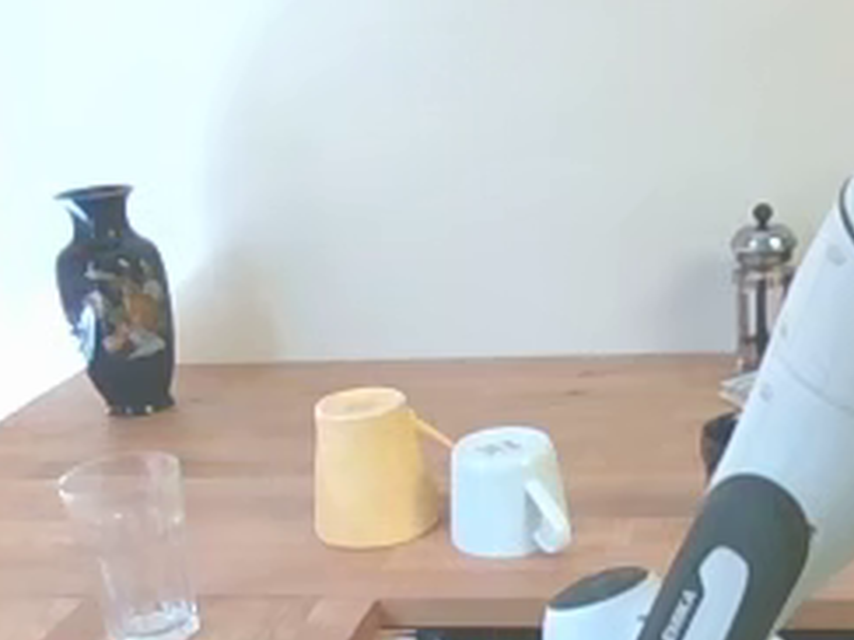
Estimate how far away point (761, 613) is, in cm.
69.5
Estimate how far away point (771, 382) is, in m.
0.70
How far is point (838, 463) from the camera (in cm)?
68.0
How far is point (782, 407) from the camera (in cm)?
69.2
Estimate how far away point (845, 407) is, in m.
0.67
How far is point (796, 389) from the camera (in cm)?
68.5
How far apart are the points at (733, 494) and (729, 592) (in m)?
0.05
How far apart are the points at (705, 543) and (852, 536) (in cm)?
7.3
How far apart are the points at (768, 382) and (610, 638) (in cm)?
22.3
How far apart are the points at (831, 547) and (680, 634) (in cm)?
9.0
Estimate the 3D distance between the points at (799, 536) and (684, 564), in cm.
6.6
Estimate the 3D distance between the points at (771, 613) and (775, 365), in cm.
12.5
